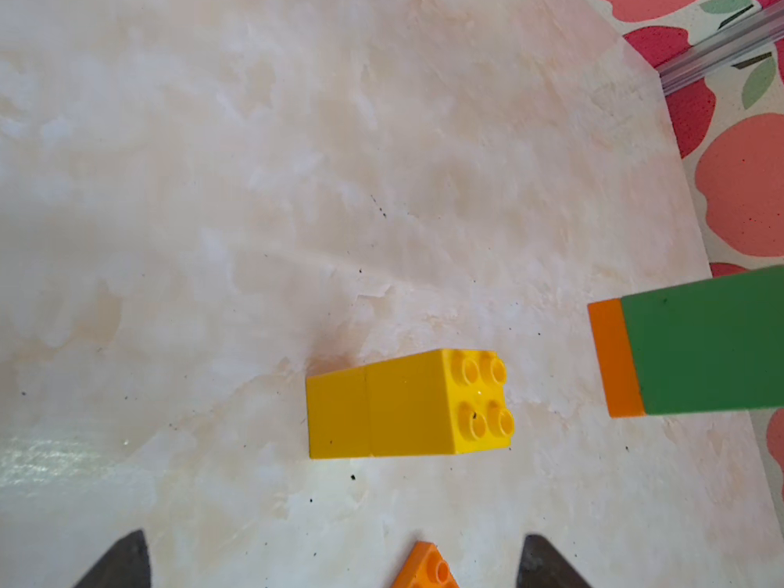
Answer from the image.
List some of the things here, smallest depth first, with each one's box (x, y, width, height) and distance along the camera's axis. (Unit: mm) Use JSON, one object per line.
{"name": "orange toy brick", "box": [588, 299, 58, 119], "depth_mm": 156}
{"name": "yellow toy block", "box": [306, 350, 209, 108], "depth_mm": 176}

